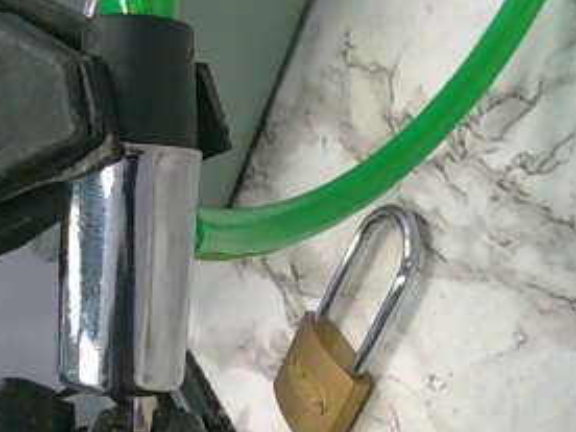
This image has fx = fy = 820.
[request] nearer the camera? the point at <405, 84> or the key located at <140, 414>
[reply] Pretty sure it's the key located at <140, 414>.
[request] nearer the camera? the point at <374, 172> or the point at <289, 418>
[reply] Pretty sure it's the point at <374, 172>.
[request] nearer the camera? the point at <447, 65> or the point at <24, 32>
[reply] Pretty sure it's the point at <24, 32>.
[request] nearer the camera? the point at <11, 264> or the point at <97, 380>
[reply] Pretty sure it's the point at <97, 380>.
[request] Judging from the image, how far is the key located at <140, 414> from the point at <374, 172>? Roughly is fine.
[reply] approx 116 mm
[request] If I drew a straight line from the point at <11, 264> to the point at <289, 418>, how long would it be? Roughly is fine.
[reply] Roughly 438 mm.
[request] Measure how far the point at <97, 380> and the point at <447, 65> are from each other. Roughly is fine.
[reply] The distance is about 264 mm.
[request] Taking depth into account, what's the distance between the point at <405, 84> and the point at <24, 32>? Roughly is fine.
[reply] 273 mm or so.
